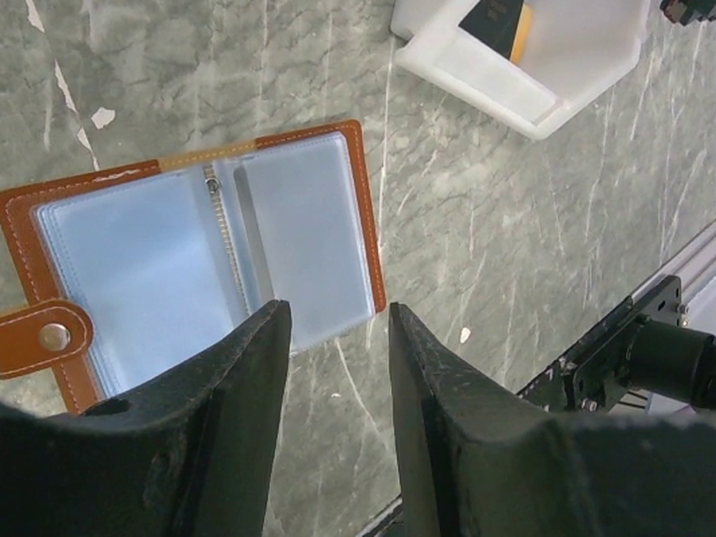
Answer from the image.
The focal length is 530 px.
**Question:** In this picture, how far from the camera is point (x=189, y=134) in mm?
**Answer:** 216

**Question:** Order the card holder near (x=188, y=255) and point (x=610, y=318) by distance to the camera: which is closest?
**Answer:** card holder near (x=188, y=255)

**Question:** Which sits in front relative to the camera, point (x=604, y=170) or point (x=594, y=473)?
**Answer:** point (x=594, y=473)

